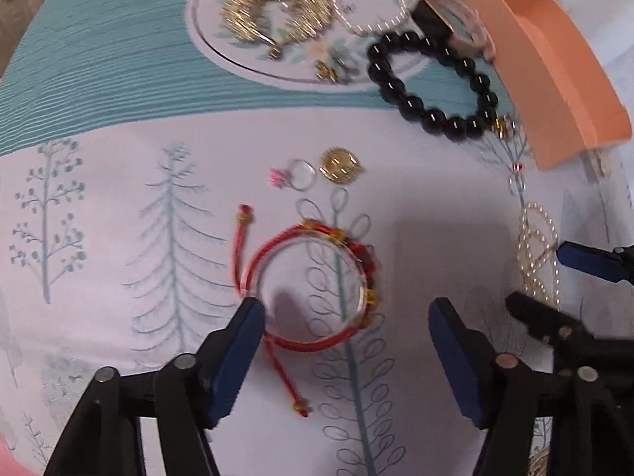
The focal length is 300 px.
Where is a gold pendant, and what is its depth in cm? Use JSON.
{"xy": [340, 164], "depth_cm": 15.4}
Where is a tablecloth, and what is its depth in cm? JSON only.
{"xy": [112, 185], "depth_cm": 12.9}
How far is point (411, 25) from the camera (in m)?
0.193
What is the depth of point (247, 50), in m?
0.160
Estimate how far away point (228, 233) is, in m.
0.139
